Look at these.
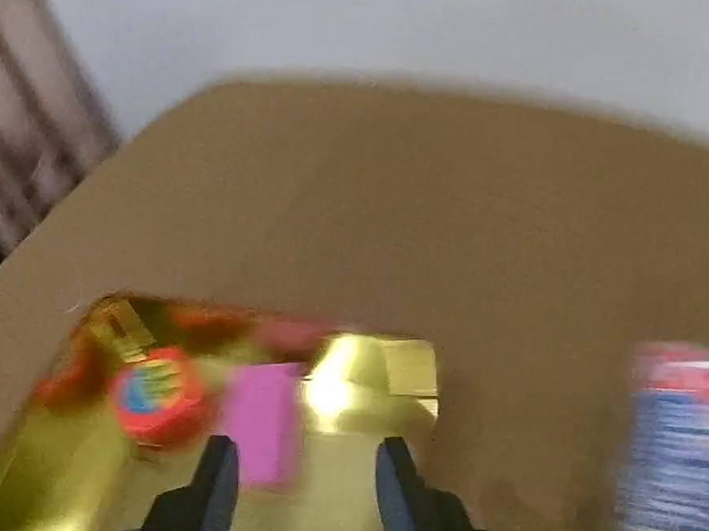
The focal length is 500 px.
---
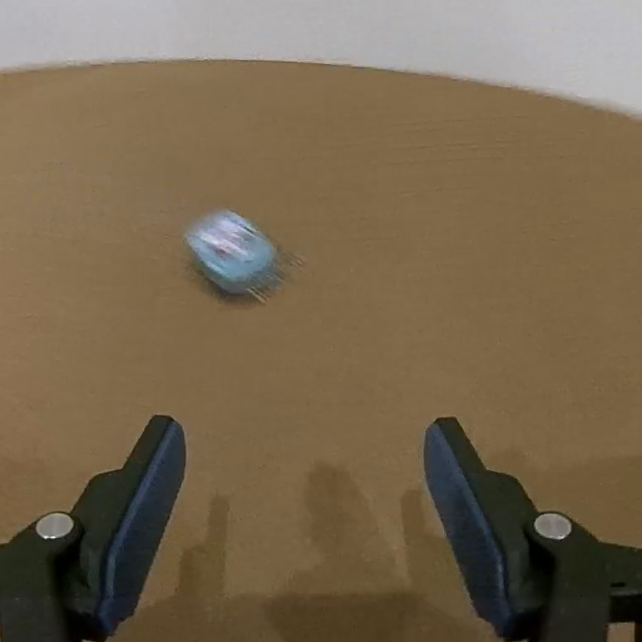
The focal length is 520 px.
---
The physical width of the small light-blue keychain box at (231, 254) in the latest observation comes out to 0.03 m.
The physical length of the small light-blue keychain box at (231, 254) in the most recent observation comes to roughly 0.05 m.
